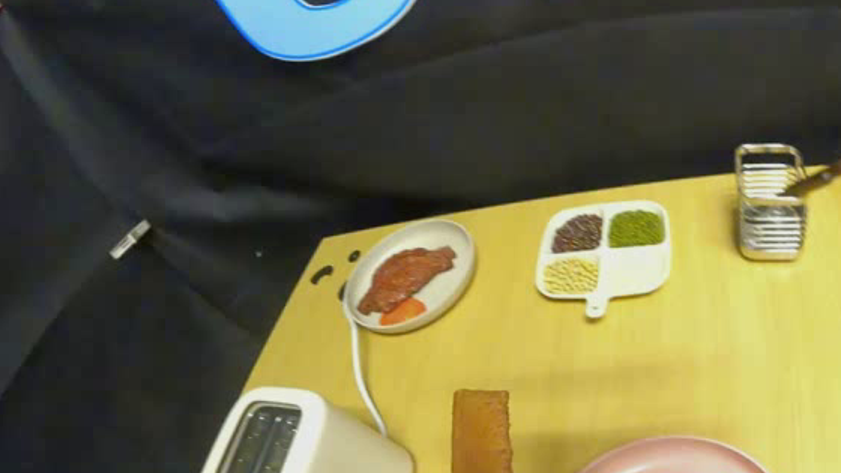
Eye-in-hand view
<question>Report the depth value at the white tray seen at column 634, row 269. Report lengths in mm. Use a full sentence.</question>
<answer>The estimated depth of the white tray seen at column 634, row 269 from the camera is 536 mm.</answer>
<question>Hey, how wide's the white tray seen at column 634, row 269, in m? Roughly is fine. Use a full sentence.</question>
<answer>Measured across, the white tray seen at column 634, row 269 comes to 0.16 m.</answer>
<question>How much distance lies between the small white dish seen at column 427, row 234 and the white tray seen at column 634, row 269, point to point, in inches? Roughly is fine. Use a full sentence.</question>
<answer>The real-world distance between the small white dish seen at column 427, row 234 and the white tray seen at column 634, row 269 is approximately 14 in.</answer>
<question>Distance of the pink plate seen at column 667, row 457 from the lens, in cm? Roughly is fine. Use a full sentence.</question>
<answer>From the viewpoint of this photo, the pink plate seen at column 667, row 457 is 37 cm away.</answer>
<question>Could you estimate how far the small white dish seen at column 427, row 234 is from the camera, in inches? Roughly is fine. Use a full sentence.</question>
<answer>The depth of the small white dish seen at column 427, row 234 is 29 in.</answer>
